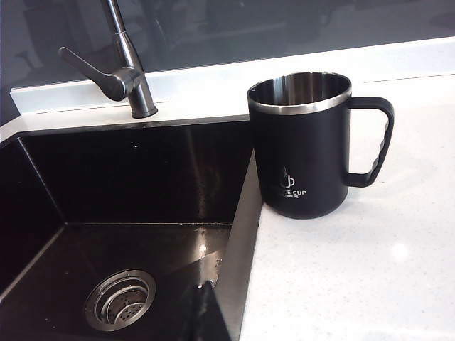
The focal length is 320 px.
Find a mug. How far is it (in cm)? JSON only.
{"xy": [301, 149], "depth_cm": 25.5}
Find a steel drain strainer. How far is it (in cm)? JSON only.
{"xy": [119, 298], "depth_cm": 45.2}
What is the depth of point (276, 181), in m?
0.282
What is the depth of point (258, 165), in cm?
30.0
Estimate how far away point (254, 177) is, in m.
0.356
